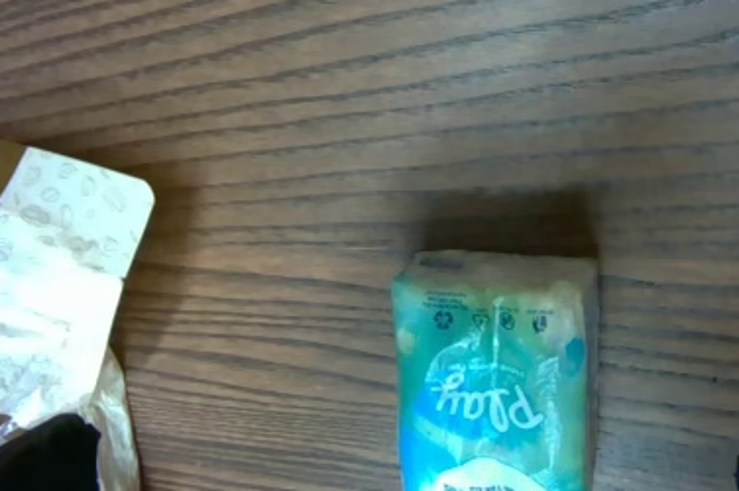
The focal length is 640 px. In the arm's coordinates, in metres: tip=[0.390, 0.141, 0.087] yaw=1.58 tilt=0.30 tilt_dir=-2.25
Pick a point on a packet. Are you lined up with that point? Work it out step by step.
Packet: pixel (494, 311)
Where the gripper would land: (489, 317)
Offset right in the image ~ 0.001 m
Offset up in the image ~ 0.002 m
Image right, in the arm's axes = (cos(yaw), sin(yaw)) = (cos(1.58), sin(1.58)) = (-0.009, 1.000)
Image up, in the arm's axes = (-sin(yaw), cos(yaw)) = (-1.000, -0.009)
Move = offset right * image right + offset up * image up = 0.001 * (-0.009, 1.000) + 0.002 * (-1.000, -0.009) = (-0.002, 0.001) m
New position = tip + move = (0.390, 0.141) + (-0.002, 0.001) = (0.388, 0.142) m
Distance to move = sqrt((-0.002)**2 + 0.001**2) = 0.002 m
Lined up (within 0.02 m)? 0.002 < 0.02, so yes
